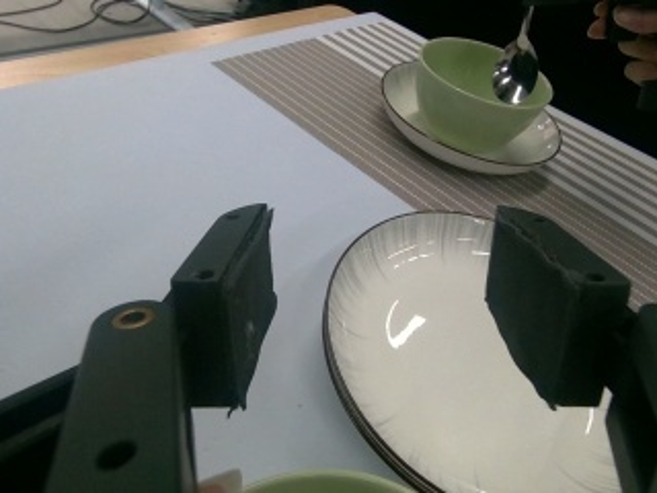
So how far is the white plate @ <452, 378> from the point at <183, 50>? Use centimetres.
44.3

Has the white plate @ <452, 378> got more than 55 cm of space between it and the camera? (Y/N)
N

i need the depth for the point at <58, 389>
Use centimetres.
7.2

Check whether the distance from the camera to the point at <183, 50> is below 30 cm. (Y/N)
N

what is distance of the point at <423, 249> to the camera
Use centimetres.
28.8

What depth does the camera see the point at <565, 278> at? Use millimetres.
75

